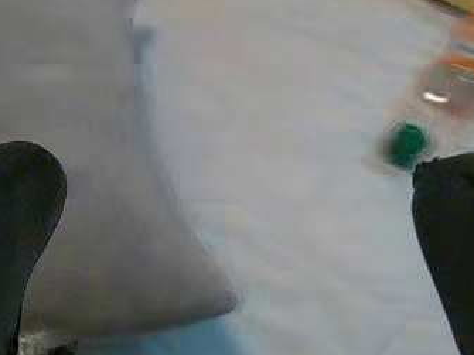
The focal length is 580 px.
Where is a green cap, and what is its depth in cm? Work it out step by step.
Position in the image: (408, 142)
Edges: (391, 162), (419, 127)
Apparent size = sqrt((419 - 391)**2 + (162 - 127)**2) = 45 px
Actual size ~ 3.3 cm
Distance = focal length * actual size / apparent size = 580 * 3.3 / 45 = 42.5 cm
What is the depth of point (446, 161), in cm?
9.4
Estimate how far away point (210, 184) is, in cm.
44.1
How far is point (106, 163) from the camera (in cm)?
31.3
